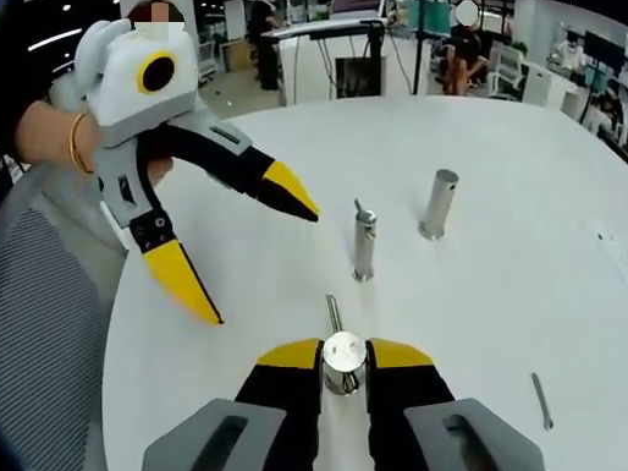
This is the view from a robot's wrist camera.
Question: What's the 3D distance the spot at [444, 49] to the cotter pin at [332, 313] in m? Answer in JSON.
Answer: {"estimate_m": 2.482}

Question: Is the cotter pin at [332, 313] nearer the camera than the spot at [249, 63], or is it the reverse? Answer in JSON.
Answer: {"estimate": "cotter pin at [332, 313]"}

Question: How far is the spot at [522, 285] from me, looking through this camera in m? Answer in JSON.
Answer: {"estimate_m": 0.172}

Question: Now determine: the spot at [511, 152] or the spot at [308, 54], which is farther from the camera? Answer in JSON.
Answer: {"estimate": "spot at [308, 54]"}

